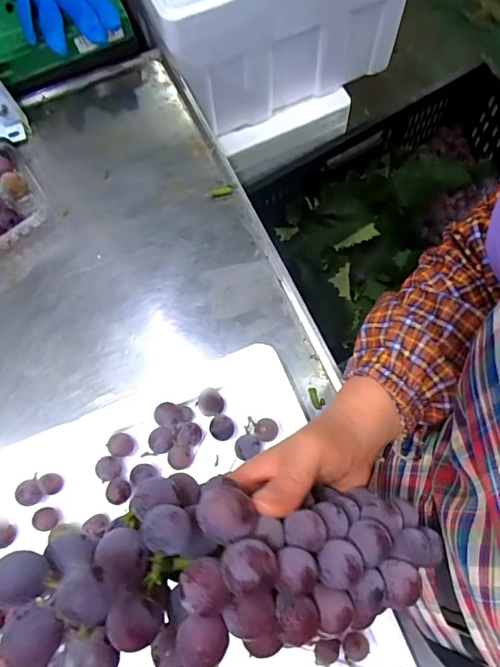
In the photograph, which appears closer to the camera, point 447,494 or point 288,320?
point 447,494

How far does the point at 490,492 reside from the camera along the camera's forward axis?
217mm

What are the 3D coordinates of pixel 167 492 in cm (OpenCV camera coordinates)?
(-4.4, 8.6, 23.4)

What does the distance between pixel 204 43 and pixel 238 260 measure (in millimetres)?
300

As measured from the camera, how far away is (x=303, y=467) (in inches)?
9.71

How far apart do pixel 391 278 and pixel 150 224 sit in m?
0.551

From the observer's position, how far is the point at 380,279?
92.7 centimetres

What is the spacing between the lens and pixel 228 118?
0.748 m

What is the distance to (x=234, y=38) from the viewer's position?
2.076 ft

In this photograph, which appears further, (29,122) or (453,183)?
(453,183)

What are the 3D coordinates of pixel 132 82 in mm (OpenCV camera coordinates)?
(-146, -312, 630)

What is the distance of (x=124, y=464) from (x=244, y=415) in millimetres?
127

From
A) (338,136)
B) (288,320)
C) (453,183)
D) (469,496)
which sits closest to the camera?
(469,496)

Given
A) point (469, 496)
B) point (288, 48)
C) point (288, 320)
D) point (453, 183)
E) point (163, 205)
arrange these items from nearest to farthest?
point (469, 496)
point (288, 320)
point (163, 205)
point (288, 48)
point (453, 183)

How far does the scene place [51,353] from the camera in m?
0.514

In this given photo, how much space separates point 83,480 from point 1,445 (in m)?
0.096

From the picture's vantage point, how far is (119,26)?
0.570 metres

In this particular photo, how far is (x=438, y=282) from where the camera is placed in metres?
0.340

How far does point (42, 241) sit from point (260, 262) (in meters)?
0.254

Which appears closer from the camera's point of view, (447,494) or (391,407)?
(447,494)

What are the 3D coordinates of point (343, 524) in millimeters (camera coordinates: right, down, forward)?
(53, 108, 236)

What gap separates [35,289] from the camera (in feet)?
1.764

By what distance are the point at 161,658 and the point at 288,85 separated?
30.45 inches
